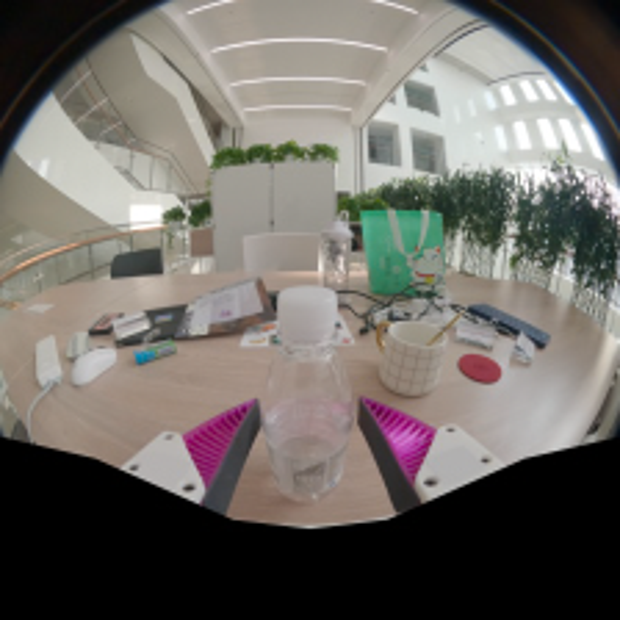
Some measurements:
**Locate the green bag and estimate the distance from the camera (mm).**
402,250, 636 millimetres

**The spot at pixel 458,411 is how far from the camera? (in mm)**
249 millimetres from the camera.

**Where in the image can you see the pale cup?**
416,352

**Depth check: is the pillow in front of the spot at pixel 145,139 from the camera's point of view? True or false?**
I can't tell, because I don't see any pillow.

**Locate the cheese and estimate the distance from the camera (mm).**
I can't see the cheese here.

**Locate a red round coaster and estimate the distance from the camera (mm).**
480,366, 334 millimetres

